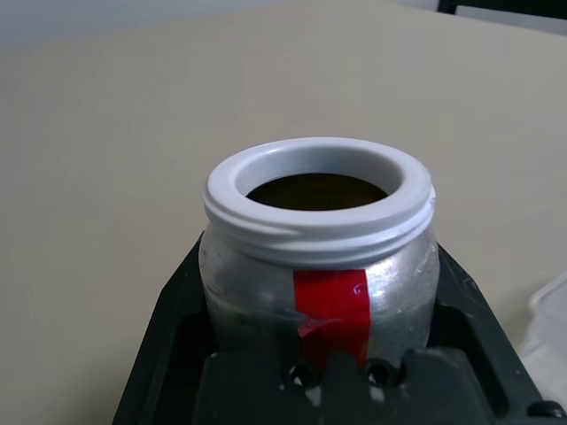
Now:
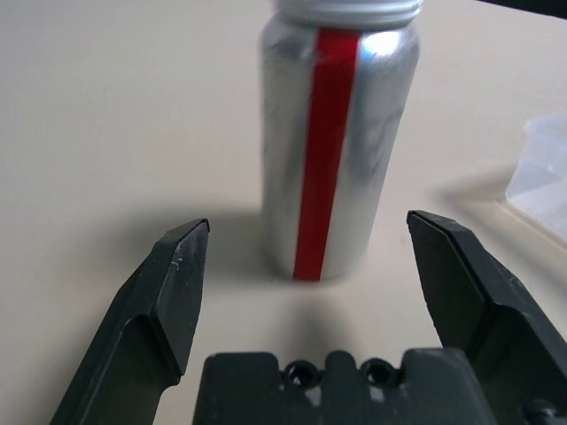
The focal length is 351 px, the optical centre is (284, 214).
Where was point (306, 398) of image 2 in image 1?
on the gripper
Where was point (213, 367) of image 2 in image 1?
on the gripper
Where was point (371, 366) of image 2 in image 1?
on the gripper
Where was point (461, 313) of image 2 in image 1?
on the gripper
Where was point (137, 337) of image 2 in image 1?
on the gripper
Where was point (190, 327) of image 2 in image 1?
on the gripper
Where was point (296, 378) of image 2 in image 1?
on the gripper
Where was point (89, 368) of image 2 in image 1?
on the gripper
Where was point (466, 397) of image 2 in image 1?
on the gripper
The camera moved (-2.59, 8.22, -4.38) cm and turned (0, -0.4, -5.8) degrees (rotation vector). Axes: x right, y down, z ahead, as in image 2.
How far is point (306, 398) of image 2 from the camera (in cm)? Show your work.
Match in image 1: it moves with the camera, so can't triangulate
Depth by eye ≈ 5.8 cm
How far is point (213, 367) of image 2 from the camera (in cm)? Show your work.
Match in image 1: it moves with the camera, so can't triangulate
Depth by eye ≈ 6.4 cm
